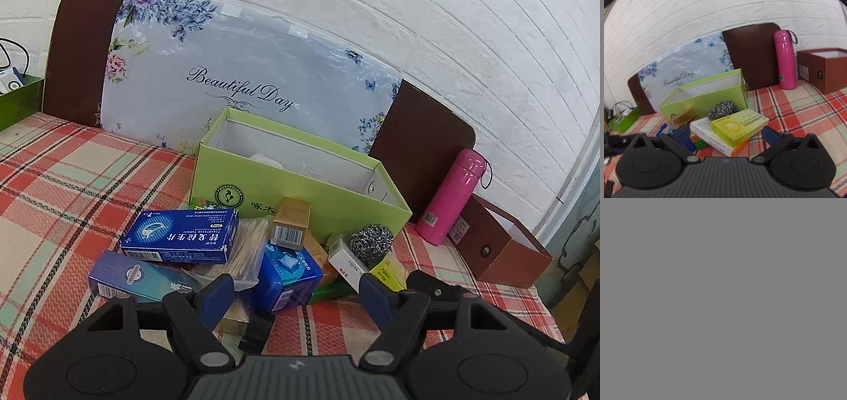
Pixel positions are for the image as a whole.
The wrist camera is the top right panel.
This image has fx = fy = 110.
Tell me the distance from the viewpoint to the brown board at (753, 56). In cm, please. Digits only. 37.9
Could you estimate how far the pink flask at (785, 59) is from the camera, in cm? Digits only. 30.9
Okay, the green open box at (702, 99) versus the steel scourer at (723, 109): which one's closer to the camera? steel scourer
Judging from the image, how far is the green open box at (702, 99) from the white box at (710, 138), in cm? Digits only. 11.9
From where this photo was taken, how far away is the gold box at (683, 118), in cm? Digits only. 25.9
What's the distance to the surface at (804, 127) from the camera position, in cm? Digits only. 19.8
Please tell me the depth of the surface at (750, 79) as seen from the camera. In cm, please. Digits only. 41.8
Please give distance of the gold box at (683, 118) from the surface at (804, 127). In cm, please. Digits only. 28.4
